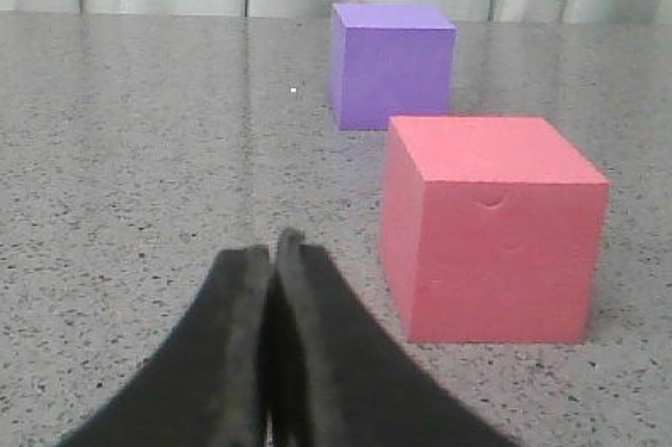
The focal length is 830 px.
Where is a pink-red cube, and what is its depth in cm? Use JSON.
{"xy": [494, 204], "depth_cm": 26.5}
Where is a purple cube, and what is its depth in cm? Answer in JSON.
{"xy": [392, 48], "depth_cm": 45.3}
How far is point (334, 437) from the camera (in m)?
0.072
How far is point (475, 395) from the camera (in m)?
0.257
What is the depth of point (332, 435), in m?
0.072
